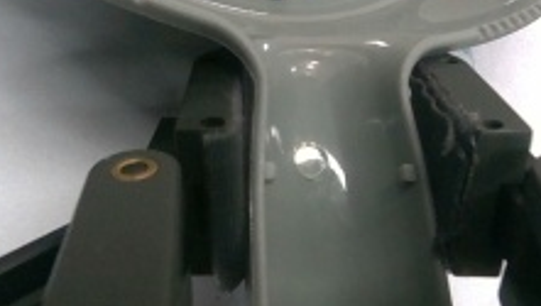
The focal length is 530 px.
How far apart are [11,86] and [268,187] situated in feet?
0.198

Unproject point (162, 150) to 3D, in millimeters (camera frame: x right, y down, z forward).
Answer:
(-17, 0, 87)

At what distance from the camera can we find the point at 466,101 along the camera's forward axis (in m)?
0.080

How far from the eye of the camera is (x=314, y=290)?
0.259 ft

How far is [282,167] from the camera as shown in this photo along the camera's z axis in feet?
0.281

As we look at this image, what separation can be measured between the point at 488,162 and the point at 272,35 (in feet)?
0.152

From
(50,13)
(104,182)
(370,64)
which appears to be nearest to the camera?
(104,182)

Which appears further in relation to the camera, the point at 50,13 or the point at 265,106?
the point at 50,13

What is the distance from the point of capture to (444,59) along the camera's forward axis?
0.095m

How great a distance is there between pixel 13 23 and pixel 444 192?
0.306 feet

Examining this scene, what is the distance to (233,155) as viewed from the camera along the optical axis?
0.076 meters

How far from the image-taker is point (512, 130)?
72 millimetres

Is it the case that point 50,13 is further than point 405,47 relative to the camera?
Yes

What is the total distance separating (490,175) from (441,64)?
0.027 metres

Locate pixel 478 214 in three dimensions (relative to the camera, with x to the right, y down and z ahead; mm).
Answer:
(31, 9, 77)

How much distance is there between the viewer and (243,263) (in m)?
0.083

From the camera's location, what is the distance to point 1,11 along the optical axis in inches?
4.45

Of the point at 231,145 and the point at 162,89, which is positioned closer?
the point at 231,145

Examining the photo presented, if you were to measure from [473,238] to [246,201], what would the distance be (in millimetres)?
35

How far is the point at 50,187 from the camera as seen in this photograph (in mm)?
106

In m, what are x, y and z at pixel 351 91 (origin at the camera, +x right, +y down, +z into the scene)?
(0.014, -0.011, 0.091)

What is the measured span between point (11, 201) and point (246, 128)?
0.050 meters

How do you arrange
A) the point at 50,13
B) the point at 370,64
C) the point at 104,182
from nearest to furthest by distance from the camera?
1. the point at 104,182
2. the point at 370,64
3. the point at 50,13
